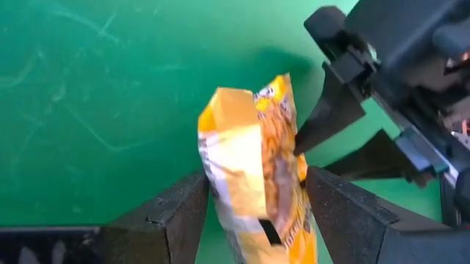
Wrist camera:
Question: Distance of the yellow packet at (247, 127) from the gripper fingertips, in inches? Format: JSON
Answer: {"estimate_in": 1.2}

